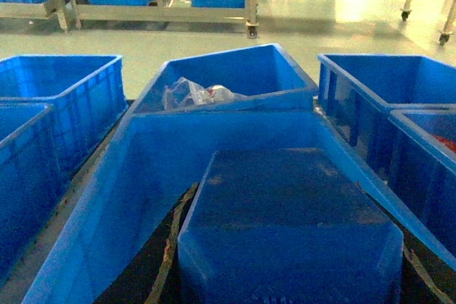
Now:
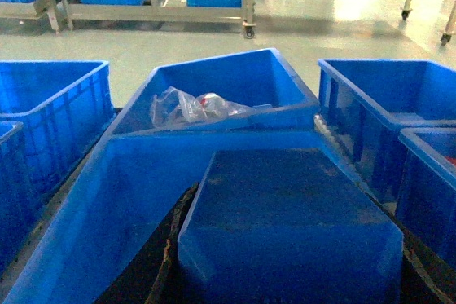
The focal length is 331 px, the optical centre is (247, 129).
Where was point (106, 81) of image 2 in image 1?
[119, 74]
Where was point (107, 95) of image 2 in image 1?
[121, 87]
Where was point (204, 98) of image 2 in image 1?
[212, 89]
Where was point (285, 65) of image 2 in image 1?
[287, 57]
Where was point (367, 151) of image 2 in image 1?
[362, 135]
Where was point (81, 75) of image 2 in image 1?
[97, 67]
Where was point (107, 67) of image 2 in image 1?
[120, 60]
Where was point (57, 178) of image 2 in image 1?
[78, 159]
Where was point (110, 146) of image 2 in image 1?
[132, 123]
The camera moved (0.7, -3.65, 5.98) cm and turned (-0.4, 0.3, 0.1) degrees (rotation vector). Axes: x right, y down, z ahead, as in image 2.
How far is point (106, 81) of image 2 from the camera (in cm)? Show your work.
Same point in image 1: (119, 74)
Lens distortion: small
Corrected for the turn = (119, 74) rotated by (0.4, -0.3, -0.1) degrees = (117, 72)
Disparity in x = 117 − 106 = 11 px
Pixels from centre = 117 − 247 = -130 px
Depth = (focal length × move right − pixels from centre × move ahead) / disparity = (331 × 0.7 − (-130) × 5.98) / 11 = (231.7 − (-777.4)) / 11 = 1009.1 / 11 = 91.7 cm
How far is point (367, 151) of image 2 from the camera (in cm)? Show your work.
Same point in image 1: (362, 135)
Lens distortion: small
Corrected for the turn = (362, 135) rotated by (0.4, -0.3, -0.1) degrees = (360, 132)
Disparity in y = 132 − 151 = -19 px
Pixels from centre = 132 − 129 = 3 px
Depth = (focal length × move down − pixels from centre × move ahead) / disparity = (331 × (-3.65) − 3 × 5.98) / (-19) = (-1208.15 − 17.94) / (-19) = -1226.09 / (-19) = 64.5 cm
